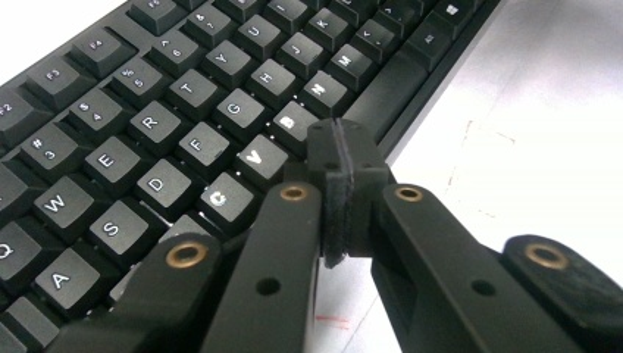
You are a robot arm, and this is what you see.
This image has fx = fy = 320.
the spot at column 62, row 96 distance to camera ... 11.3cm
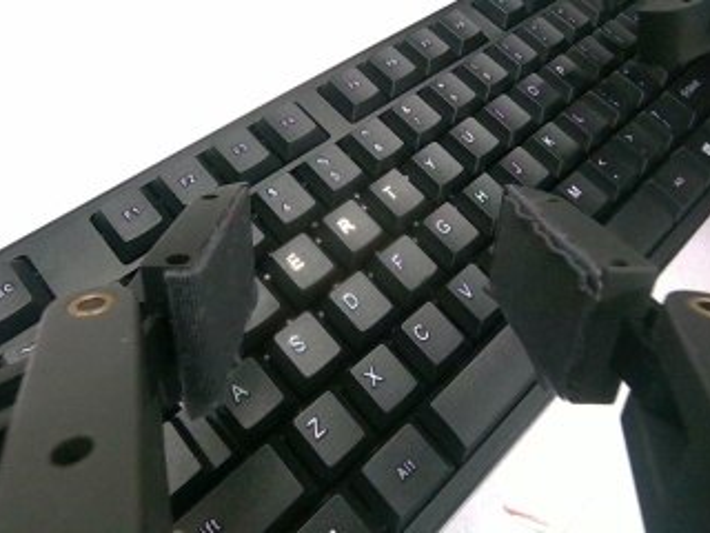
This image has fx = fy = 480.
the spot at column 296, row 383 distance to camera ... 12.1cm
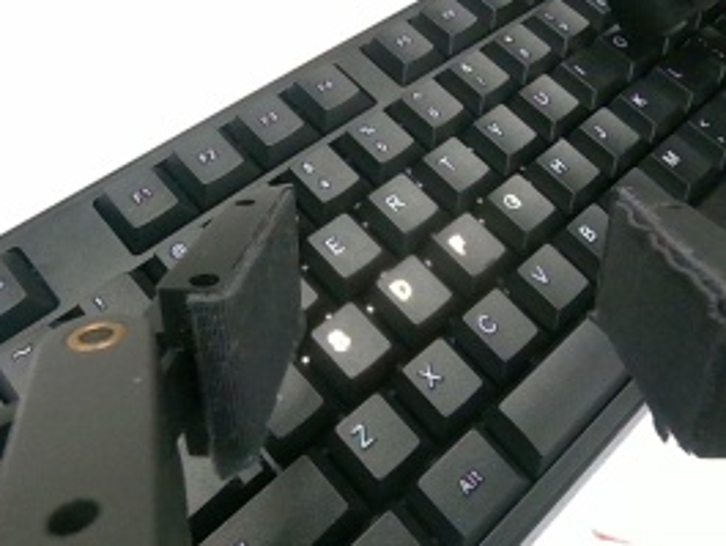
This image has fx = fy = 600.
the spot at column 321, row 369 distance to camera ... 12.9cm
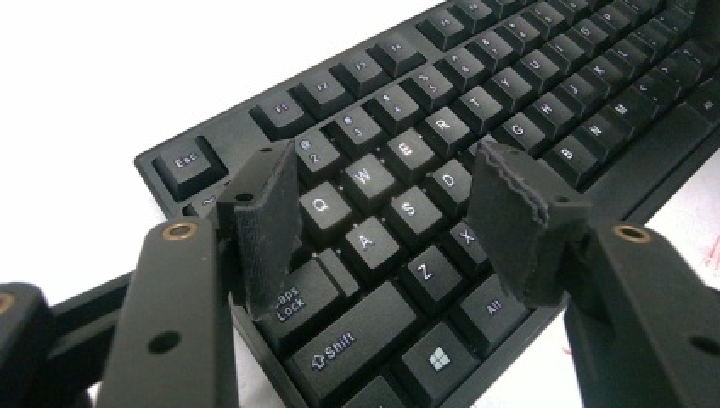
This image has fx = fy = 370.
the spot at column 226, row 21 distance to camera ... 18.0cm
